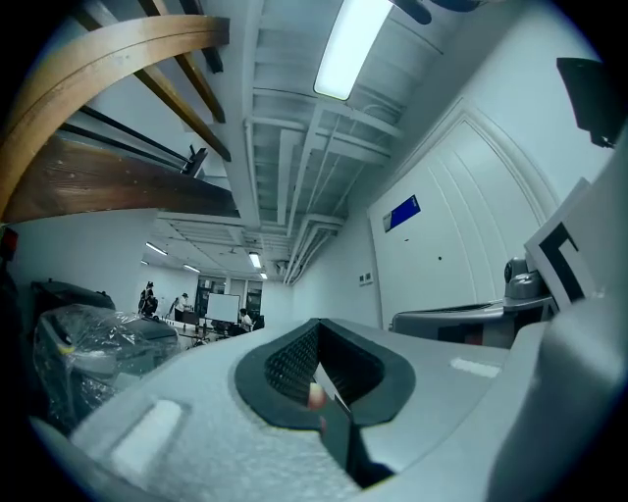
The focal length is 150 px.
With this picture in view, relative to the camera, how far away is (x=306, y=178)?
1.489 metres

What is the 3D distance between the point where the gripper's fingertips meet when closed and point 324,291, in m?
2.168

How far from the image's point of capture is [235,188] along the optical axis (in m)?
1.299

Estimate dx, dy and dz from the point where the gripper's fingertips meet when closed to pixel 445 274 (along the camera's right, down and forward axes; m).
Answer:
(0.558, 0.060, 0.400)

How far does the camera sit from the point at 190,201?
27.62 inches

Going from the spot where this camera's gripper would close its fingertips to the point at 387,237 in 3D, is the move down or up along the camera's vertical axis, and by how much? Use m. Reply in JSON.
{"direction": "up", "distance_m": 0.118}

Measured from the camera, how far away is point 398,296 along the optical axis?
74.4cm

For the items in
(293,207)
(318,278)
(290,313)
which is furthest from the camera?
(290,313)

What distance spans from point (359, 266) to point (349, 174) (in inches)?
36.79

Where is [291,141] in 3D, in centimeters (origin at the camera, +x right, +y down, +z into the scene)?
(-15.5, -72.5, 87.5)

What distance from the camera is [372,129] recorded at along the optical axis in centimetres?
88.8

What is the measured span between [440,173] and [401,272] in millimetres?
556

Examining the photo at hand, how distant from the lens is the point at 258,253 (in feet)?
9.747

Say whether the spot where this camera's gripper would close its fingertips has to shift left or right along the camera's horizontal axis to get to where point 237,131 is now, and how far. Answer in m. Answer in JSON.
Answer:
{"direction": "left", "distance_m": 0.526}

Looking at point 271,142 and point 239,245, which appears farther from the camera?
point 239,245

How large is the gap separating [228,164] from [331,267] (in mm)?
1670

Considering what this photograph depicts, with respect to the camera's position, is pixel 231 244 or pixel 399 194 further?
pixel 231 244

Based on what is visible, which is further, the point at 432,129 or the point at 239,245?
the point at 239,245

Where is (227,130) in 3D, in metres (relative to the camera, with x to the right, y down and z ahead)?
(-0.592, -0.793, 0.757)

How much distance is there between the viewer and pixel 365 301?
3.761 ft

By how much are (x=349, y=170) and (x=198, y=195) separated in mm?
1319

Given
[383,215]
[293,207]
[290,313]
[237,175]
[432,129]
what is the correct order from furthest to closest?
[290,313]
[293,207]
[237,175]
[383,215]
[432,129]

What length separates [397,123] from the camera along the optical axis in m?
0.834

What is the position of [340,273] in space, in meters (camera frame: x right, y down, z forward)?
(0.306, 0.295, 1.687)

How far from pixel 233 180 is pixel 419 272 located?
1583mm

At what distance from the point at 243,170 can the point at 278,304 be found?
12.151 ft

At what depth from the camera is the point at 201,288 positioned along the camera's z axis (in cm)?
396.5
